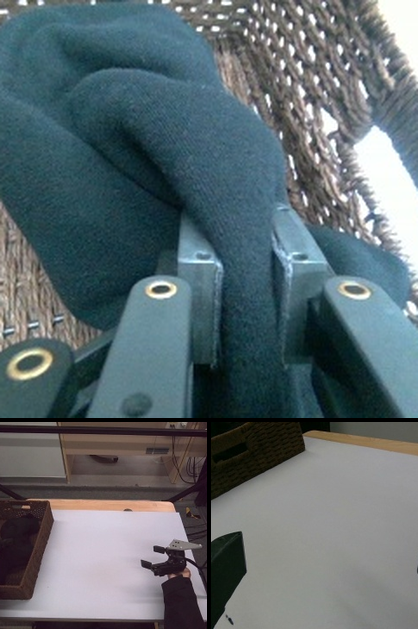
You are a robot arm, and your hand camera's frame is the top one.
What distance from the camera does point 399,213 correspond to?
176 mm

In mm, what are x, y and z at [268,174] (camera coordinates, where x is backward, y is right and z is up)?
(-95, 15, 8)

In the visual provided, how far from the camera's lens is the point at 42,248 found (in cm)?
11.2

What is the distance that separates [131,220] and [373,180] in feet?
0.421

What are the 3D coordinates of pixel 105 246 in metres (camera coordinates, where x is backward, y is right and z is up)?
(-0.107, -0.030, -0.011)

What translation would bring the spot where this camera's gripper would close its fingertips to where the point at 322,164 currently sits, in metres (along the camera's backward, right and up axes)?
(-0.091, 0.054, 0.030)

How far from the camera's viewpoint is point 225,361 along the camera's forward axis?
0.270 ft

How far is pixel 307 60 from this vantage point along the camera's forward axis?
0.213m

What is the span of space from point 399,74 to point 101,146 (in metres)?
0.128

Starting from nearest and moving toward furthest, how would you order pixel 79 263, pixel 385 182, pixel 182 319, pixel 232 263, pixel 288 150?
pixel 182 319
pixel 232 263
pixel 79 263
pixel 385 182
pixel 288 150

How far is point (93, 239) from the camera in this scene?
0.348ft

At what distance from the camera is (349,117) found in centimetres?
18.6

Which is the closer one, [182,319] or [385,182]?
[182,319]

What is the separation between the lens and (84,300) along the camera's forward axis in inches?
4.56

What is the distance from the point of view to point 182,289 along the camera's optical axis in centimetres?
7.1

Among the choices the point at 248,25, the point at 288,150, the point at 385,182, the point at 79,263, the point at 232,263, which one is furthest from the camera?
the point at 248,25

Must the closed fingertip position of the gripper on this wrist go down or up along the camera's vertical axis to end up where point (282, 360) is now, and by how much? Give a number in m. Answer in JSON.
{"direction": "down", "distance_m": 0.026}

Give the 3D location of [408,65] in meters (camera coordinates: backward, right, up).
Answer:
(-0.155, 0.081, 0.058)

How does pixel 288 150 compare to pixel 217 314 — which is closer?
pixel 217 314

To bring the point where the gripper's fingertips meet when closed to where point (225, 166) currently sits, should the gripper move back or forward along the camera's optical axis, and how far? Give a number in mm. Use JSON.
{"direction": "back", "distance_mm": 22}

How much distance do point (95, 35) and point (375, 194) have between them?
14.0 centimetres

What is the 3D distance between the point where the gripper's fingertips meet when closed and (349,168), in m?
0.105

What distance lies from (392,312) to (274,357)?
0.028 m

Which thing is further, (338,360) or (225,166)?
(225,166)

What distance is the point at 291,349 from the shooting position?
0.268ft

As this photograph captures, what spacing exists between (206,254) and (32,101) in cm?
7.7

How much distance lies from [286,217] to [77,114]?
0.065 metres
